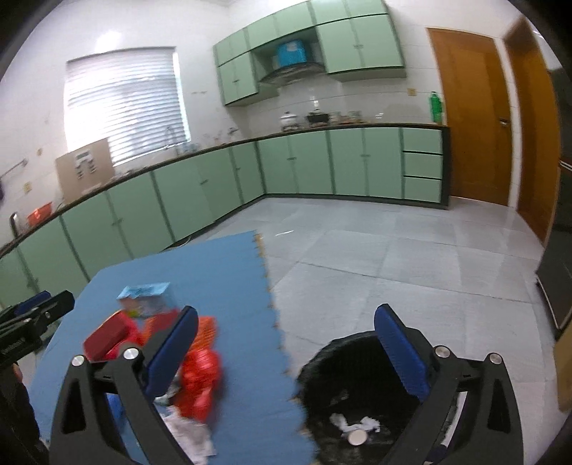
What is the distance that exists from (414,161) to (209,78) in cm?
270.9

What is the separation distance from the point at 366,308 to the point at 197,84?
3.02 m

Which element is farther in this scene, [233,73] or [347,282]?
[233,73]

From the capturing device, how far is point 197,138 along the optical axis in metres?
2.32

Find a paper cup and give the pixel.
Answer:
(358, 436)

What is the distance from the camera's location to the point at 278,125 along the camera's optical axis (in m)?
2.73

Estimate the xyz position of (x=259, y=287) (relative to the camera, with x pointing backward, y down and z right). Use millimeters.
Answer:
(-344, 71, -43)

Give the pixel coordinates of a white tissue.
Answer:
(343, 422)

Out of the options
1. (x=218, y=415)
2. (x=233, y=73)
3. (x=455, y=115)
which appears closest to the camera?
(x=218, y=415)

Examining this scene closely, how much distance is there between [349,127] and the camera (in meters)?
1.81

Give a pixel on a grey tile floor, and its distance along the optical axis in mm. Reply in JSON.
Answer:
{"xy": [411, 258], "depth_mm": 1161}

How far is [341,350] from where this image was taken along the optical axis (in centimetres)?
46.3

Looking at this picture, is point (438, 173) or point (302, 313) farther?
point (438, 173)

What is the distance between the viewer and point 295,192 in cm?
252.1

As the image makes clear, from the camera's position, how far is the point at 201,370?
0.600ft

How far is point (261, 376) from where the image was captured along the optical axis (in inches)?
8.19

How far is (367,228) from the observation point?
1579 mm

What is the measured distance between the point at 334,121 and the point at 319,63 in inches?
27.00

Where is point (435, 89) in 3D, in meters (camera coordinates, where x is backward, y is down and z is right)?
(-1.475, -1.629, 1.573)

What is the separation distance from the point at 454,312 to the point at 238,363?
3.182 feet

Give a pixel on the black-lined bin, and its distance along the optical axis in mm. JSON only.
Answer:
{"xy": [343, 358], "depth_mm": 462}
